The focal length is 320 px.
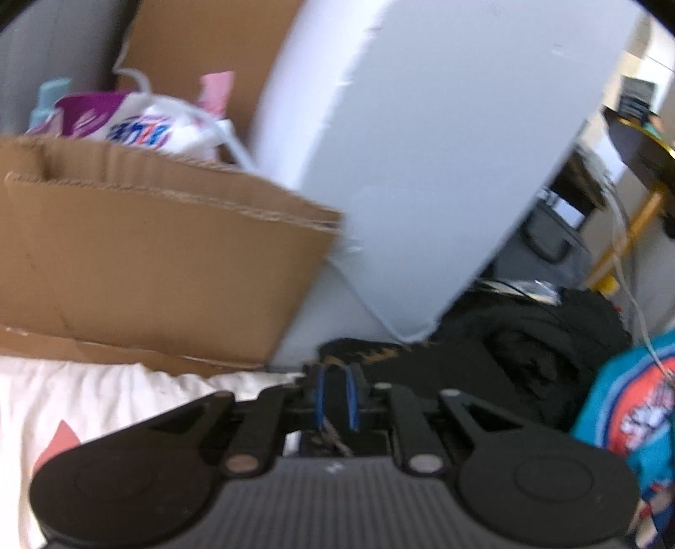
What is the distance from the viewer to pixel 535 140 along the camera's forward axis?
0.722 feet

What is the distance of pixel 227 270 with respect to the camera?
22.9 centimetres

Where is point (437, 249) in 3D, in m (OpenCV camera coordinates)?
(0.101, -0.047, 0.297)

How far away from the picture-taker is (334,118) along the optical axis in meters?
0.189

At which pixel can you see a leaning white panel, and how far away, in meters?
[422, 148], 0.217 meters

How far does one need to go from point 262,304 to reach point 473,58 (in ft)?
0.888

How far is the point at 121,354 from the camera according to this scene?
0.238 metres

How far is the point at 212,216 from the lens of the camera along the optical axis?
0.187 m

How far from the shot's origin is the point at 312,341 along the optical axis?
33.5cm

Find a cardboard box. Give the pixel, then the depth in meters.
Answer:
(148, 262), 0.206 meters

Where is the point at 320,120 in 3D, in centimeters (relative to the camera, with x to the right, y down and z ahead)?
(-1.1, -12.1, 18.9)

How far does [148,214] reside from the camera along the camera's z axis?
0.175 m

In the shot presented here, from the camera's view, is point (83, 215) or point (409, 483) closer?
point (409, 483)

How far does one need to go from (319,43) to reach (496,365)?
396mm

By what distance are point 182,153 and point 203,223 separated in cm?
7.0

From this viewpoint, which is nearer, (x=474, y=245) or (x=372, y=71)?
(x=372, y=71)

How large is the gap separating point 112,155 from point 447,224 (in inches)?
11.12

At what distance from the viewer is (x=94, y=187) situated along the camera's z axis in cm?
14.8

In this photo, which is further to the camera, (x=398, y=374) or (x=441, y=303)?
(x=441, y=303)
